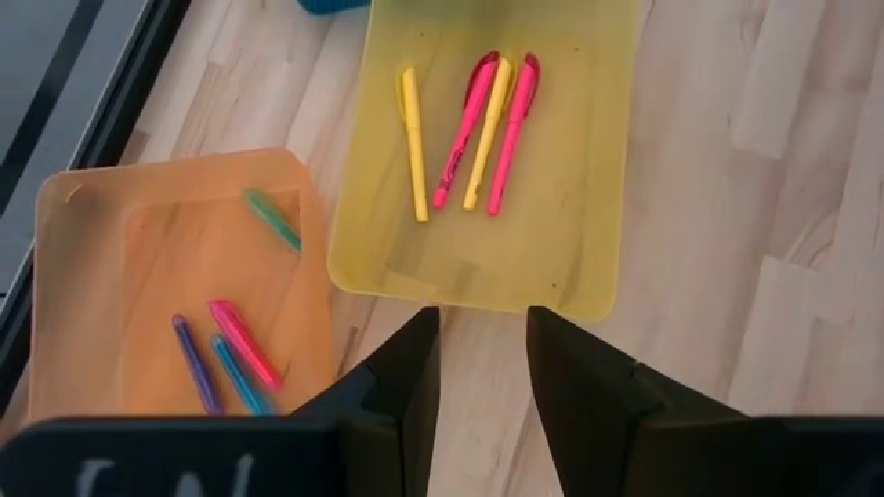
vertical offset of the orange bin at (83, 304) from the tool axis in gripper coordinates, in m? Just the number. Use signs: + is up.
-0.095
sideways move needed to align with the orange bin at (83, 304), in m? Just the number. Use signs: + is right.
-0.284
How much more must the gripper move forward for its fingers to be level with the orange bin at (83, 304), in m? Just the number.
0.203
